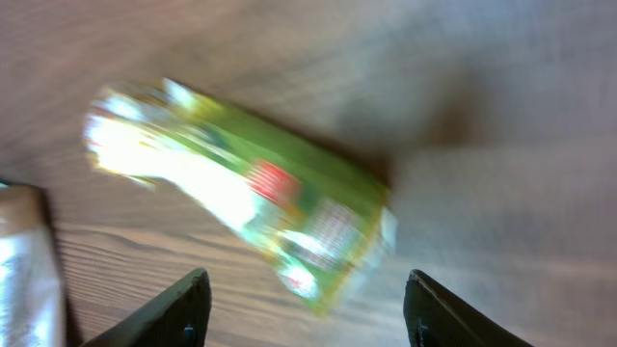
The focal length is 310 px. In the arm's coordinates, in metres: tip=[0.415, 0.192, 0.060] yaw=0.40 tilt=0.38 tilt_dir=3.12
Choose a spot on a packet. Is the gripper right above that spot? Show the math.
Packet: at (294, 199)
Spot straight below the gripper: (343, 222)
Gap right in the image: about -0.022 m
Gap up in the image: about 0.009 m
Image right, in the arm's axes = (cos(yaw), sin(yaw)) = (cos(0.40), sin(0.40)) = (0.921, 0.389)
Image up, in the arm's axes = (-sin(yaw), cos(yaw)) = (-0.389, 0.921)
Move = gap right * image right + gap up * image up = -0.022 * (0.921, 0.389) + 0.009 * (-0.389, 0.921) = (-0.024, 0.000) m
Target = tip + move = (0.415, 0.192) + (-0.024, 0.000) = (0.391, 0.192) m
Distance to move = sqrt((-0.024)^2 + 0.000^2) = 0.024 m
Lined up (within 0.02 m)? 0.024 >= 0.02, so no
